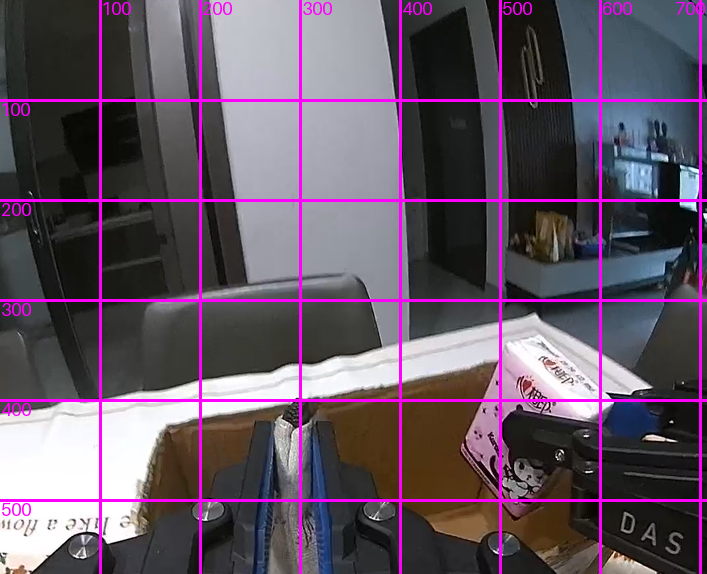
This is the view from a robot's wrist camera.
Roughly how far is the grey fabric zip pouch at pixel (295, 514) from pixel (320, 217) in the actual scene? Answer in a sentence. A string stretched from the grey fabric zip pouch at pixel (295, 514) to pixel (320, 217) would measure 1.303 meters.
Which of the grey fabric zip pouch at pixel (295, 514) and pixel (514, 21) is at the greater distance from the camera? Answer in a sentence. Between the grey fabric zip pouch at pixel (295, 514) and pixel (514, 21), the one lying at greater depth is pixel (514, 21).
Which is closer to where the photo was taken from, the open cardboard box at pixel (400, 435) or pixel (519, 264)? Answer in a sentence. Comparing how far the open cardboard box at pixel (400, 435) and pixel (519, 264) are from the camera, the nearer is the open cardboard box at pixel (400, 435).
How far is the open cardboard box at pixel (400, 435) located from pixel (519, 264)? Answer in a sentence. Going straight from the open cardboard box at pixel (400, 435) to pixel (519, 264) covers 2.384 meters.
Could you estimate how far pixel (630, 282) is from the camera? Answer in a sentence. The depth of pixel (630, 282) is 2.457 meters.
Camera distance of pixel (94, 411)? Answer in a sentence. The range from the camera to pixel (94, 411) is 0.470 meters.
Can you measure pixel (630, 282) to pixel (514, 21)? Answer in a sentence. The vector from pixel (630, 282) to pixel (514, 21) has a length of 1.931 meters.
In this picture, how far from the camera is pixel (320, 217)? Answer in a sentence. The estimated depth of pixel (320, 217) from the camera is 1.365 meters.
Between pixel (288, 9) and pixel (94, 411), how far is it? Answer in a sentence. As the crow flies, pixel (94, 411) to pixel (288, 9) is 1.307 meters.
